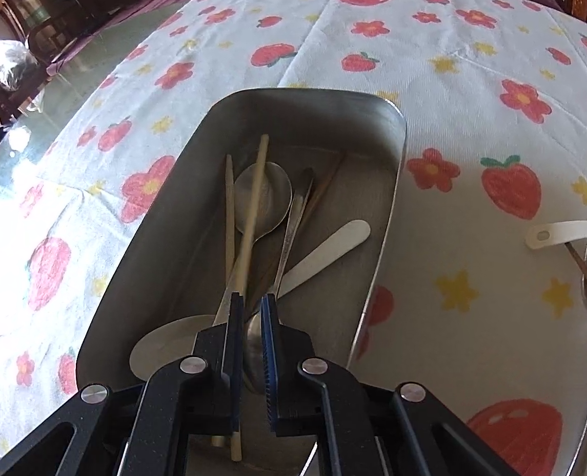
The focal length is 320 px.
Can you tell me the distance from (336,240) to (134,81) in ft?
1.237

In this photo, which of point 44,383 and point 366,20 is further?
point 366,20

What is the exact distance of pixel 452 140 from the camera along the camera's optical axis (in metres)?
0.202

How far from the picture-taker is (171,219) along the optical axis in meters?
0.174

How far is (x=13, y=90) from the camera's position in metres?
0.989

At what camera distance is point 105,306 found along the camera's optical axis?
0.453 ft

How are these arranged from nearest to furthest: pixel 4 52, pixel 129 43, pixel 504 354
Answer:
pixel 504 354 → pixel 129 43 → pixel 4 52

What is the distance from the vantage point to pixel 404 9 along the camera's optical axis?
306 millimetres

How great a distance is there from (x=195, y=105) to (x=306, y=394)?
0.291m

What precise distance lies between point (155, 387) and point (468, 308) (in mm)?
155

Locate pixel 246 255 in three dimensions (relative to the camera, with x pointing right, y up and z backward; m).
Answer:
(-0.027, -0.010, -0.180)

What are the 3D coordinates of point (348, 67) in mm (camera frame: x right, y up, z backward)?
(56, 158, -264)

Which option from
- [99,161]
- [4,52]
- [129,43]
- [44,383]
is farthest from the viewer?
[4,52]

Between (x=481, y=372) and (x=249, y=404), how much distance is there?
0.408 ft

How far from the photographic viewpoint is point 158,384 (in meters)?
0.067

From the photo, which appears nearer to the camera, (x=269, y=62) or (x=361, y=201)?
(x=361, y=201)

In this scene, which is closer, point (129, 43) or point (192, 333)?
point (192, 333)

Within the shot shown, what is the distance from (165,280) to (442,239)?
0.547 ft

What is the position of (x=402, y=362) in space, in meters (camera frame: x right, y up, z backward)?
(0.058, -0.064, -0.148)

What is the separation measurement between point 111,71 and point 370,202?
48.7 cm

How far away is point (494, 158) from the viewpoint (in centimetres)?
18.8

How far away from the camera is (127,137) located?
29.2cm

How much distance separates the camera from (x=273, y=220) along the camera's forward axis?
0.641 feet
